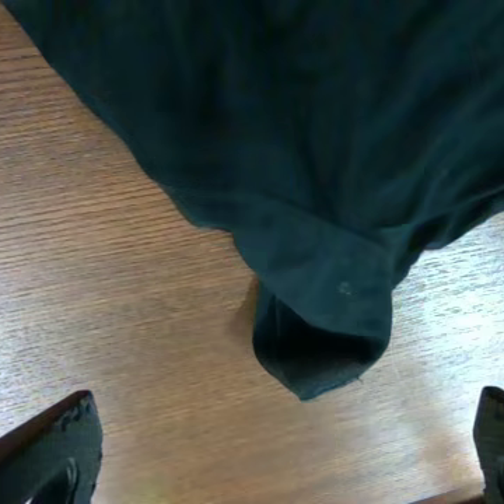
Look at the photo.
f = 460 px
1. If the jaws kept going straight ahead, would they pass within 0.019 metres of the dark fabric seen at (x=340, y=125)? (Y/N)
N
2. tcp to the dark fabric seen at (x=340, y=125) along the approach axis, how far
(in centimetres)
9.3 centimetres more.
